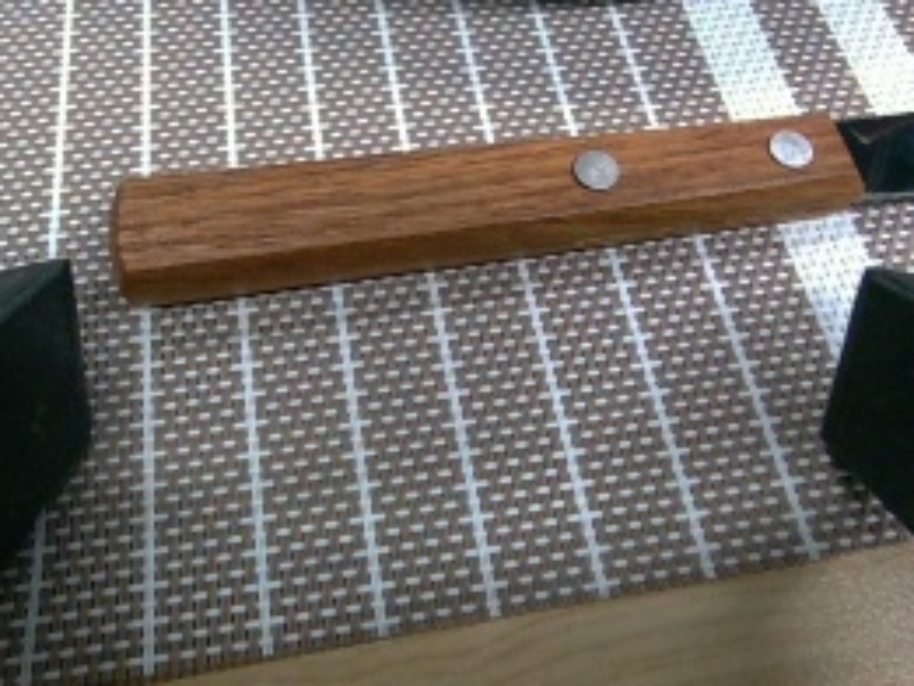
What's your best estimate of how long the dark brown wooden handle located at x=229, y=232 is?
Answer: Maybe 96 millimeters.
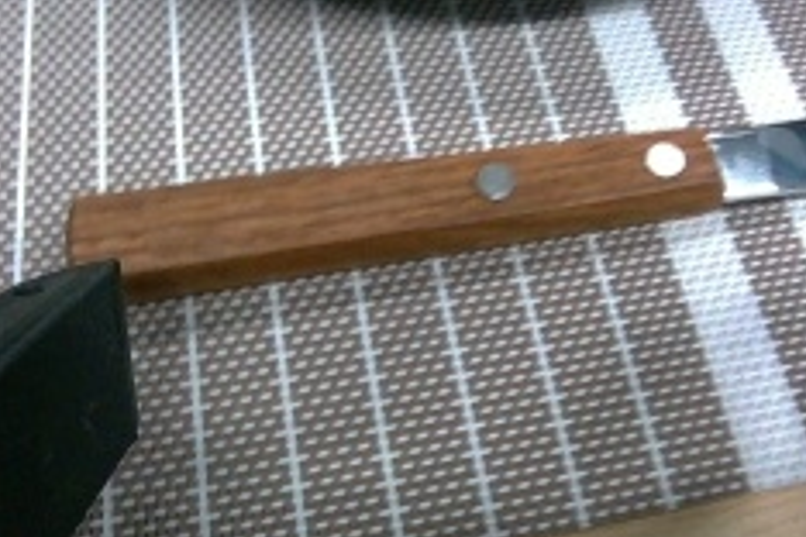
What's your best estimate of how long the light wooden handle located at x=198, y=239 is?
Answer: Maybe 96 millimeters.
